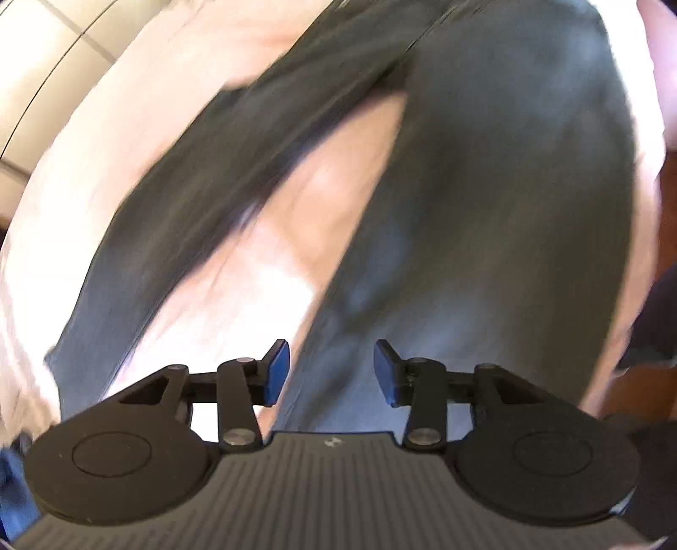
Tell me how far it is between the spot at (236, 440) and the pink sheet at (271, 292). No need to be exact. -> Roughly 19 cm.
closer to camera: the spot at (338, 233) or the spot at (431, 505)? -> The spot at (431, 505).
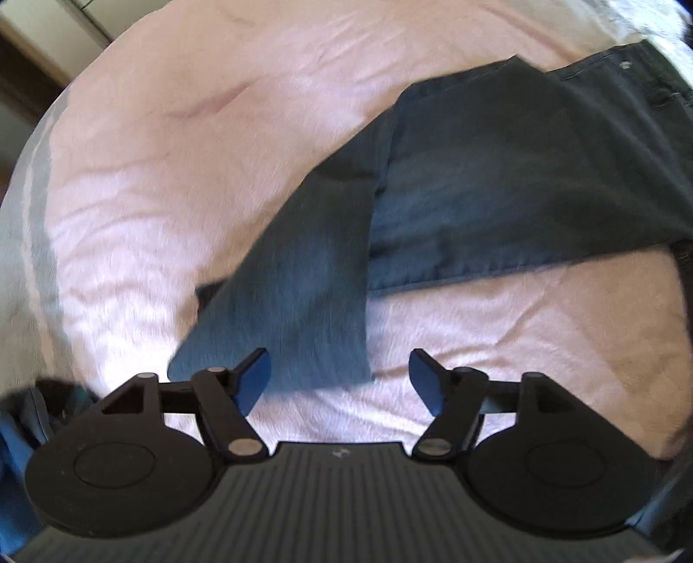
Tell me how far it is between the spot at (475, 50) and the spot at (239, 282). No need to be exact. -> Roughly 37 cm.
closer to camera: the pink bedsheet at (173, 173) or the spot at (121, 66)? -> The pink bedsheet at (173, 173).
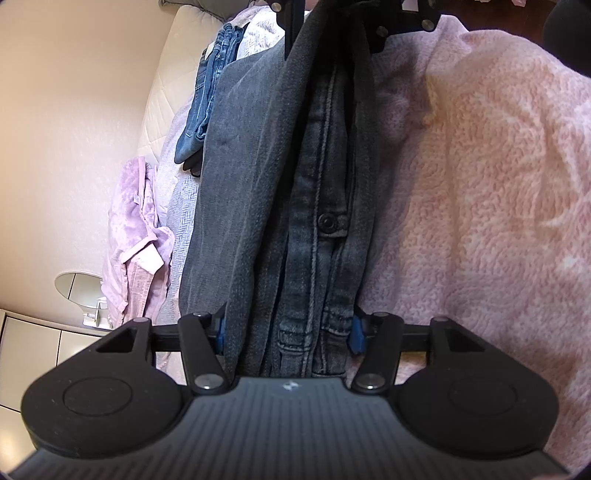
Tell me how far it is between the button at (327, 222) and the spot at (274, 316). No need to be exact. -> Roughly 4 cm.
